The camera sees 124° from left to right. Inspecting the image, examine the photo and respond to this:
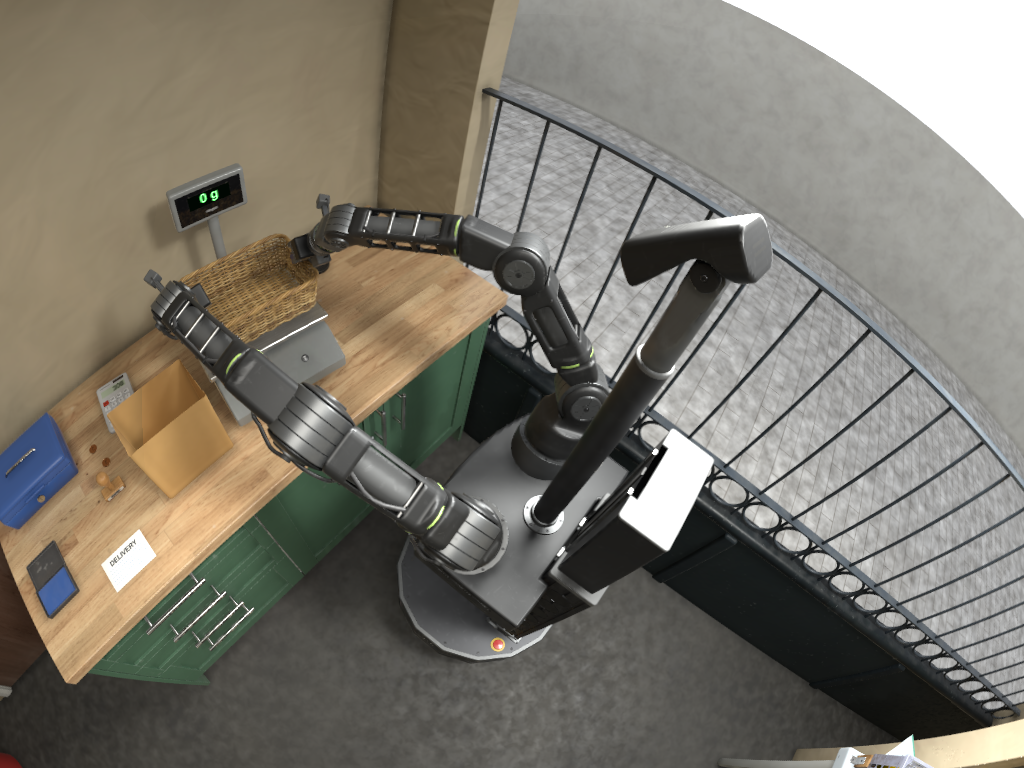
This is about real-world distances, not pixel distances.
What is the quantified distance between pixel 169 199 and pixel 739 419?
275.1 centimetres

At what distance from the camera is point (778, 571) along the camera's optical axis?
4.492 ft

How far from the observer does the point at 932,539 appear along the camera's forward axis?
228.9cm

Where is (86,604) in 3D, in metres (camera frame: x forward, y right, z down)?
(0.607, -0.870, 0.451)

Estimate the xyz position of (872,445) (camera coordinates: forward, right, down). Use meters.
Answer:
(2.670, 2.580, 0.440)

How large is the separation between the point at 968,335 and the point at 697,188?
352.8 centimetres

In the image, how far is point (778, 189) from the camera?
162.62 inches

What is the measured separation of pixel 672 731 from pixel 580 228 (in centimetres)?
311.6

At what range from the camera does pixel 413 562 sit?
4.852ft

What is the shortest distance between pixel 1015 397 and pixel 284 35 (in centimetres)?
688.5

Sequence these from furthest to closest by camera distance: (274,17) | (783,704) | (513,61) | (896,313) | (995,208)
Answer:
(513,61), (896,313), (995,208), (783,704), (274,17)

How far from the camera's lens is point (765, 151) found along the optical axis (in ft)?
13.042

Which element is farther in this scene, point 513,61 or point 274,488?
point 513,61

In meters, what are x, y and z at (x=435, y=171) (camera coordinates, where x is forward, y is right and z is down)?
(1.280, -0.225, -0.625)

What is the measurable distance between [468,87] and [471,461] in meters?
0.923

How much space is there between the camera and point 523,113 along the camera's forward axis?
14.667ft

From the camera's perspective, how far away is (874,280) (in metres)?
3.943

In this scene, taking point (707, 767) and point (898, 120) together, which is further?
point (898, 120)

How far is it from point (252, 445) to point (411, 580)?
2.524 feet

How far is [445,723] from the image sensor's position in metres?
1.369

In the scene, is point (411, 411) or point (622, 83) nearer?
point (411, 411)

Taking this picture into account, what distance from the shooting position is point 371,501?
0.600m

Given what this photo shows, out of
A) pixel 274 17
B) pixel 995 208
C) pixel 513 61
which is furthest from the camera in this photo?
pixel 513 61
